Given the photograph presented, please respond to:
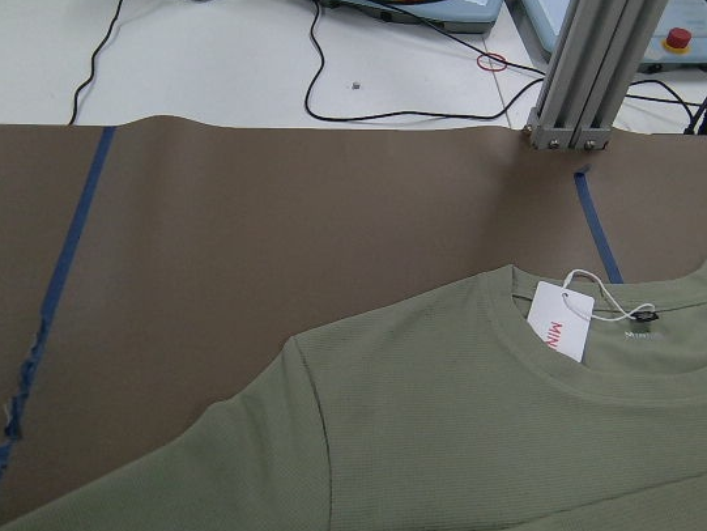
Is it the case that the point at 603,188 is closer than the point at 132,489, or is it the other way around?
the point at 132,489

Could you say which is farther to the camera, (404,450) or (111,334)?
(111,334)

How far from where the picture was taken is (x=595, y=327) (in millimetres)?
412

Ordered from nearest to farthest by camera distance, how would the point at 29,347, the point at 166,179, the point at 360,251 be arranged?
the point at 29,347, the point at 360,251, the point at 166,179

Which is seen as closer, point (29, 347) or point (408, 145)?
point (29, 347)

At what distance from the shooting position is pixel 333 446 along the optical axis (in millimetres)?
351

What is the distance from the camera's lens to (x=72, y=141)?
514mm

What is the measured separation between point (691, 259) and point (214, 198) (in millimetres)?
373

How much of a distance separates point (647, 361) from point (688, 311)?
5.9 cm

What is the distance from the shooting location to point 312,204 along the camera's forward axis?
47.8 cm

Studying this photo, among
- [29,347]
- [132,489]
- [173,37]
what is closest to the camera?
[132,489]

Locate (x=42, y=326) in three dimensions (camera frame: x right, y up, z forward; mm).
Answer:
(-202, -40, 399)

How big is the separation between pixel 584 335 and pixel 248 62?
1.853ft

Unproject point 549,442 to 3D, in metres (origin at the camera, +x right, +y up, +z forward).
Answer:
(0.117, -0.106, 0.358)

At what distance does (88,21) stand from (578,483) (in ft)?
2.681

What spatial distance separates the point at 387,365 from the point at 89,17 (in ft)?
2.305

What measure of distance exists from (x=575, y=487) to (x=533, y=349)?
0.091 meters

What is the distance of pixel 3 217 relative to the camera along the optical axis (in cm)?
45.8

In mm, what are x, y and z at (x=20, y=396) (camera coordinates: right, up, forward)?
(-199, -79, 368)

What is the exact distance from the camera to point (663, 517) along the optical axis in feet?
1.084

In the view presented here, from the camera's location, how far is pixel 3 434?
35.3 cm

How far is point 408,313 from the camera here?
1.359 feet

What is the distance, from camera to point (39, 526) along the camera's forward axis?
32.1 cm
